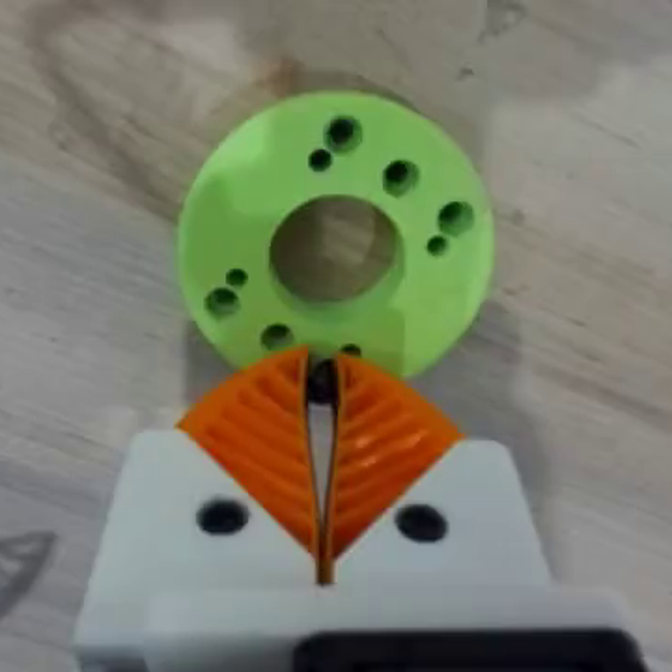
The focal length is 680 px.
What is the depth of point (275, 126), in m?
0.185
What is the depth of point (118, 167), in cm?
19.8
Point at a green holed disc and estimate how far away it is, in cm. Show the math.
Location: (336, 142)
Endpoints: (179, 221), (492, 241)
Span in pixels = √((492 - 179)² + (241 - 221)²) = 314 px
True span ≈ 9.0 cm
Distance from the camera = focal length · true span / span in pixels = 680 · 9.0 / 314 = 19.5 cm
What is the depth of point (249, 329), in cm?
21.1
